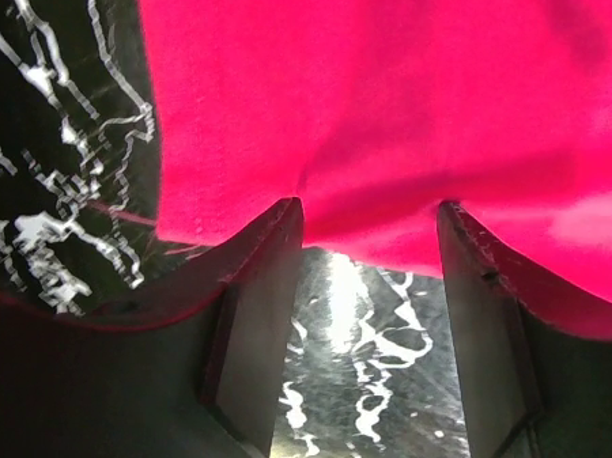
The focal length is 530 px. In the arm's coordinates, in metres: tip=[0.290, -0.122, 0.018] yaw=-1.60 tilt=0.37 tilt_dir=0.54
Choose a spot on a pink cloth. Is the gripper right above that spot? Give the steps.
Pink cloth: pixel (539, 23)
Spot straight below the gripper: (374, 203)
Offset right in the picture ≈ 0.037 m
Offset up in the picture ≈ 0.056 m
Picture right, in the arm's axes = (cos(yaw), sin(yaw)) = (cos(-1.60), sin(-1.60)) = (-0.029, -1.000)
Picture up, in the arm's axes = (-sin(yaw), cos(yaw)) = (1.000, -0.029)
Move = offset right × picture right + offset up × picture up = 0.037 × (-0.029, -1.000) + 0.056 × (1.000, -0.029) = (0.055, -0.039) m
Target = tip + move = (0.290, -0.122) + (0.055, -0.039) = (0.345, -0.161) m
Distance to move = √(0.055² + (-0.039)²) = 0.067 m
Lined up (within 0.02 m)? 0.067 ≥ 0.02, so no
